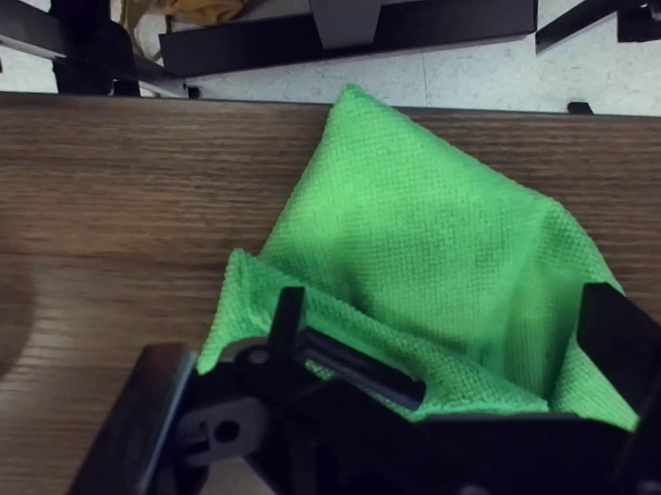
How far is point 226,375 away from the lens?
0.375ft

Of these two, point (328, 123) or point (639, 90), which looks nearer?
point (328, 123)

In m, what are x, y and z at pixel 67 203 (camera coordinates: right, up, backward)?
(-0.101, 0.017, -0.202)

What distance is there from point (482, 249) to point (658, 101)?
0.79 m

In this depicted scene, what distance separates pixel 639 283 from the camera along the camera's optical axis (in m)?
0.19

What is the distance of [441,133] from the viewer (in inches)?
7.40

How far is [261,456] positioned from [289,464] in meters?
0.02

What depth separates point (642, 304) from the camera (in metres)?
0.19

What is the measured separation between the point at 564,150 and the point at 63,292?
20.3cm

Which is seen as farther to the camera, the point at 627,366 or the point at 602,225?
the point at 602,225

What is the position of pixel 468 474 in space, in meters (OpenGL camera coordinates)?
(0.020, -0.032, -0.070)

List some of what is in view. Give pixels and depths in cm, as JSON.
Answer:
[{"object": "black strip", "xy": [361, 366], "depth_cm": 15.6}]

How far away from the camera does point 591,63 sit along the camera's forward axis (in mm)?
767

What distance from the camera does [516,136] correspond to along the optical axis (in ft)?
0.61

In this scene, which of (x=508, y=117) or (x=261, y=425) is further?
(x=508, y=117)

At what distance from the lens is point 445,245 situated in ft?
0.56

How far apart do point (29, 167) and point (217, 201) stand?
72 mm

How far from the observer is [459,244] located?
0.561 ft
